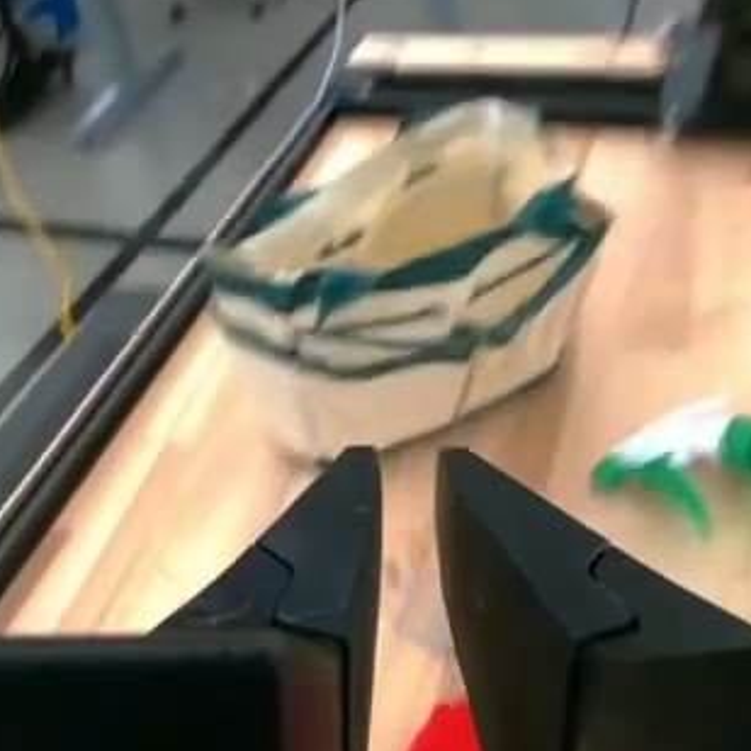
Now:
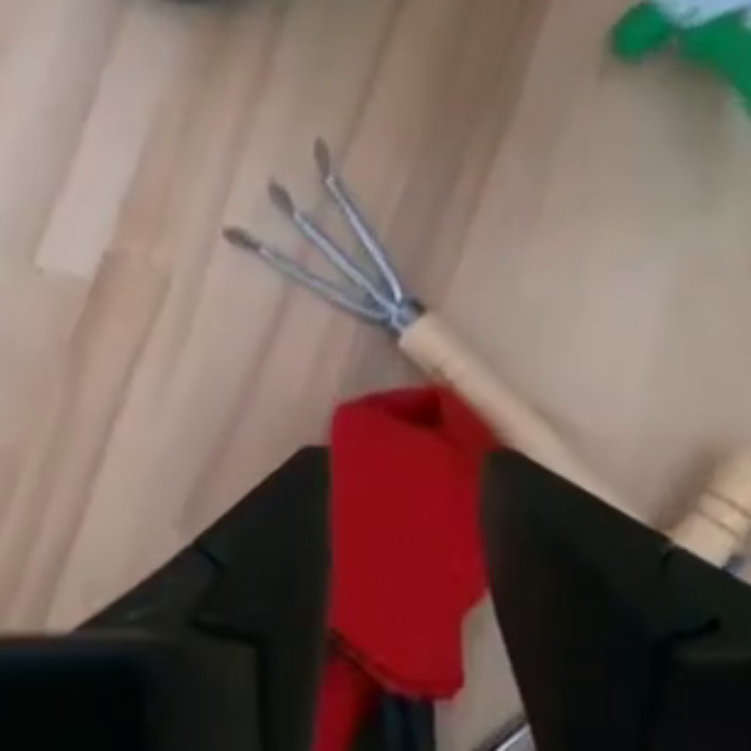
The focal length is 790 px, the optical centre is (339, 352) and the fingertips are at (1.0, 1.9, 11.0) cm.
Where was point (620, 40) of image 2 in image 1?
[597, 478]
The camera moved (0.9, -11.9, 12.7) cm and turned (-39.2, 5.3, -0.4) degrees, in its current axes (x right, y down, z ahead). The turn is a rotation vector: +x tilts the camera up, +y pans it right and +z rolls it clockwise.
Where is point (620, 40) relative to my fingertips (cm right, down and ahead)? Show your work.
In image 1: (597, 478)
Lens distortion: small
Without the rotation = (597, 478) rotated by (39.2, -5.3, 0.4) degrees = (546, -100)
Disparity in y = -100 - 40 = -140 px
Pixels from centre = -100 - 352 = -452 px
Depth = (focal length × move down - pixels from centre × move ahead) / disparity = (790 × (-11.9) - (-452) × 12.7) / (-140) = (-9401 - (-5740.4)) / (-140) = -3660.6 / (-140) = 26.1 cm
Right of the camera = (x - centre x) × depth / focal length = (620 - 339) × 26.1 / 790 = 9.3 cm
Down from the camera = (y - centre y) × depth / focal length = (40 - 352) × 26.1 / 790 = -10.3 cm
From the fingertips = (right, down, depth) - fingertips = (9.3, -10.3, 26.1) - (1.0, 1.9, 11.0) = (8.3, -12.2, 15.1) cm
Is that point where the fingertips would close? no
